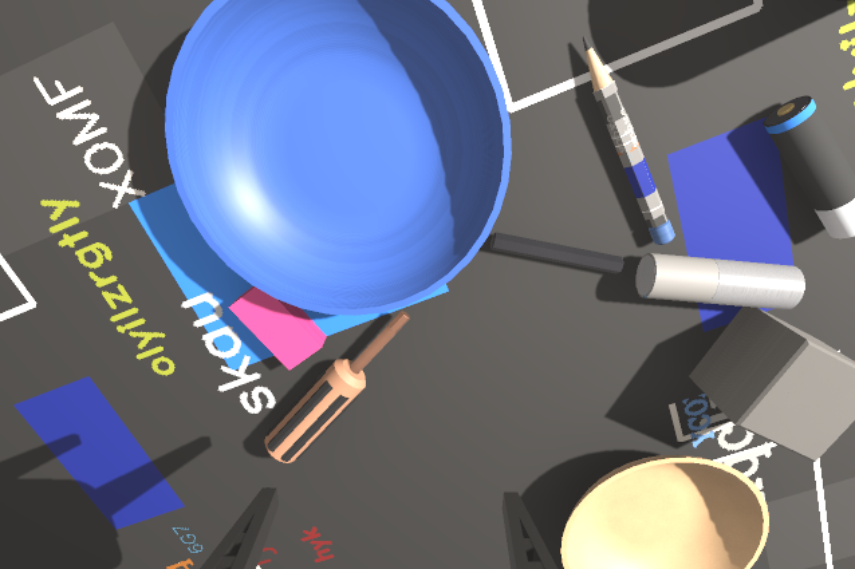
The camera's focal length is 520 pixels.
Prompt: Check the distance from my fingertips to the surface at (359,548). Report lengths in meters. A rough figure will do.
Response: My estimate: 0.21 m.

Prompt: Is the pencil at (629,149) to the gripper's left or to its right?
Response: The pencil at (629,149)? right.

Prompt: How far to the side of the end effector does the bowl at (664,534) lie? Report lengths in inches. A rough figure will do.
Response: About 6 in to the right, I think.

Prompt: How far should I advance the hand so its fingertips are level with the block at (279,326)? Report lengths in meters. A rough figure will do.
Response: Roughly 0.12 m ahead of the tips.

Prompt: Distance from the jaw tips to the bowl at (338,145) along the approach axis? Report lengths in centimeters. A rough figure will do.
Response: 13 cm or so.

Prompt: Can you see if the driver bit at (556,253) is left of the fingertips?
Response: No

